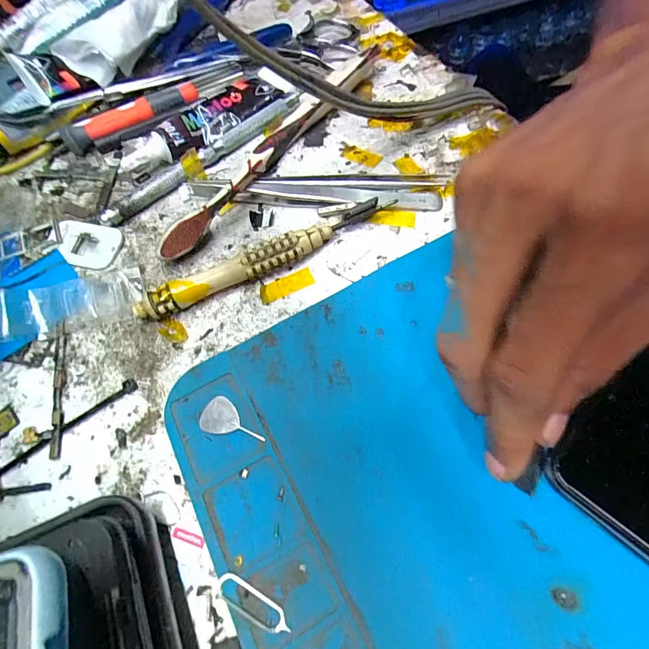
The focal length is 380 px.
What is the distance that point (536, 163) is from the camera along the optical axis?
0.094 meters

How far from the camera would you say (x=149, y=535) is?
0.119m

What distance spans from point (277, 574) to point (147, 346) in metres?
0.105

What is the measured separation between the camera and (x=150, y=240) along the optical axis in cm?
19.4

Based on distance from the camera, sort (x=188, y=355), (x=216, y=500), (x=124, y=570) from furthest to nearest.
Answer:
(x=188, y=355) → (x=216, y=500) → (x=124, y=570)

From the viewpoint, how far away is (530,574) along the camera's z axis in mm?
121

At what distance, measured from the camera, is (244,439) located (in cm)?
14.4

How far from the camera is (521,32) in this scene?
1.276 m

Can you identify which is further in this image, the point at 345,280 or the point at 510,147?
the point at 345,280

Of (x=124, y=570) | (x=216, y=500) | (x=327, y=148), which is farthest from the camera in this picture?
(x=327, y=148)

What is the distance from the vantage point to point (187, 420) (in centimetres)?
14.9

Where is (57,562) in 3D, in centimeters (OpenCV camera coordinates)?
(-5.1, 4.6, 7.3)

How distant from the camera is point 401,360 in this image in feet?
0.508

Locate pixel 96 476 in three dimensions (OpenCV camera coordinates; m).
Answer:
(-0.087, 0.058, 0.144)

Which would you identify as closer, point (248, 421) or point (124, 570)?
point (124, 570)

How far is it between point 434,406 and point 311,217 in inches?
4.26

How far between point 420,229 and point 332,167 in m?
0.062

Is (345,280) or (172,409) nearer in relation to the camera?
(172,409)

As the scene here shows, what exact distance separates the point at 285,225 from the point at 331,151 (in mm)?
57

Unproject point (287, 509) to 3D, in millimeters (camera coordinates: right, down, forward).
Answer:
(-13, 65, 133)

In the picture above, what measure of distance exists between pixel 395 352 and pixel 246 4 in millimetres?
310

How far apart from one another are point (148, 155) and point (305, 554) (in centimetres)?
20.4

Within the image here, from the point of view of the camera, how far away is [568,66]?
142.8 centimetres
